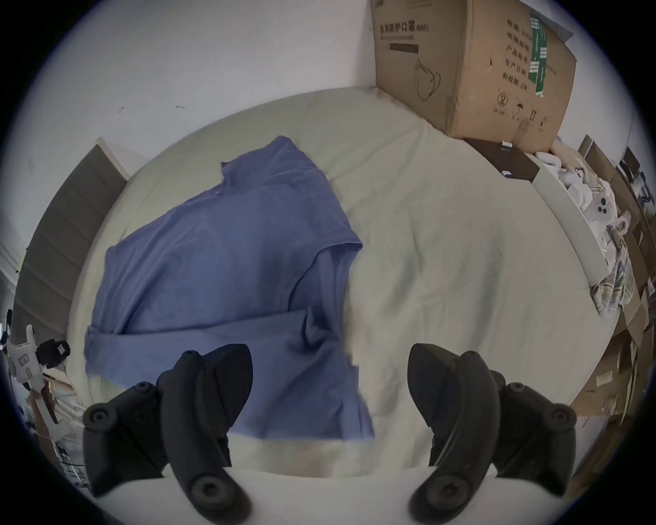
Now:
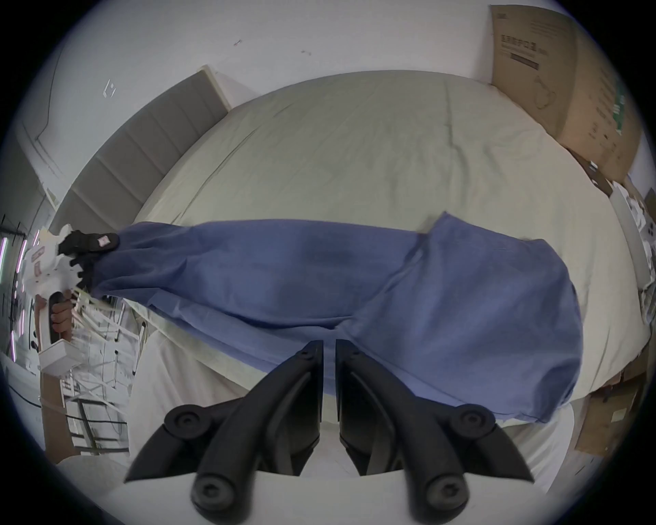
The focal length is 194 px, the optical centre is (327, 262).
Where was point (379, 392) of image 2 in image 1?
on the gripper
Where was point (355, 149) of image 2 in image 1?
[171, 266]
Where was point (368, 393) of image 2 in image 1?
on the gripper
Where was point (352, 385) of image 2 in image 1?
on the gripper
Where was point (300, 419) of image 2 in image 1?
on the gripper
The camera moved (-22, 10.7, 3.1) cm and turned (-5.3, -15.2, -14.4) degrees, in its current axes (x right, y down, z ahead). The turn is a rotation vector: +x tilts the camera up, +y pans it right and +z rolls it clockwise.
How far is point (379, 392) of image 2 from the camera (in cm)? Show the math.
Same point in image 1: it moves with the camera, so can't triangulate
Estimated depth: about 6.0 cm
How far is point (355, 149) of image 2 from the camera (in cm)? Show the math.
Same point in image 1: (171, 266)
Lens distortion: too large to triangulate
Estimated depth: about 27.9 cm
